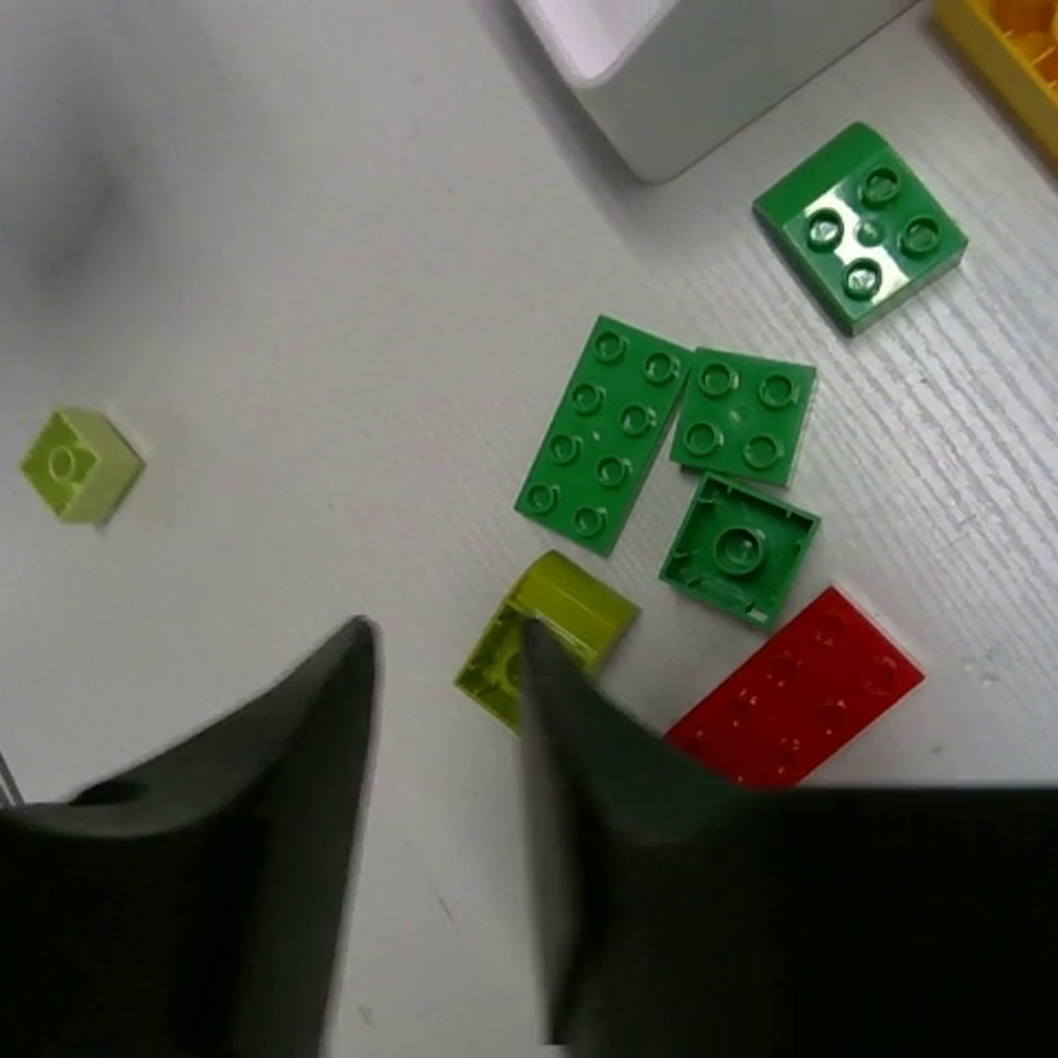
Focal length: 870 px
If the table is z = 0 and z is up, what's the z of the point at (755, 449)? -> Approximately 2.0 cm
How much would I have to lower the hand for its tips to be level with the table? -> Approximately 12.1 cm
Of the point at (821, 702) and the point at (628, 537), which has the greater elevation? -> The point at (821, 702)
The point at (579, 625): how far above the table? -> Approximately 2.0 cm
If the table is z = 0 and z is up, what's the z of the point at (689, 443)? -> Approximately 2.3 cm
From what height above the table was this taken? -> Approximately 25.6 cm
